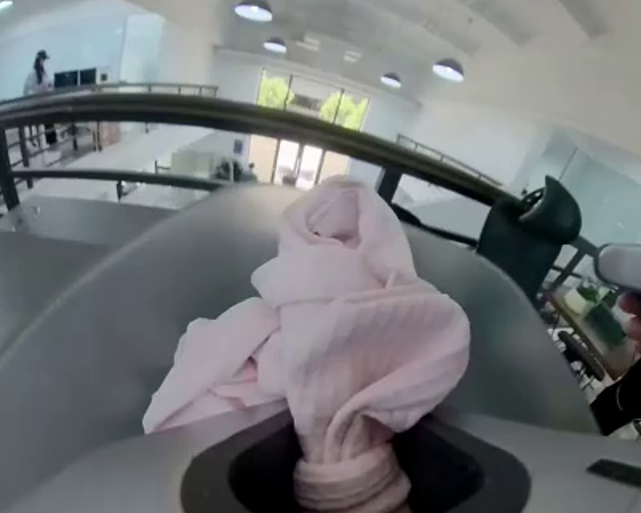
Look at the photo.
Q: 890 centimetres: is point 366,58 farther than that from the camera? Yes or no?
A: No.
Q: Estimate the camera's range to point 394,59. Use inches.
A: Roughly 197.9 inches.
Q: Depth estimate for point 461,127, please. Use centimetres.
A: Roughly 456.1 centimetres.
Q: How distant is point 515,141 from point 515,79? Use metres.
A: Roughly 1.275 metres.
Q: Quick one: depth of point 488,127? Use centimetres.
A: Roughly 381.0 centimetres.
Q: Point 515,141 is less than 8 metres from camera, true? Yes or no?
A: Yes.
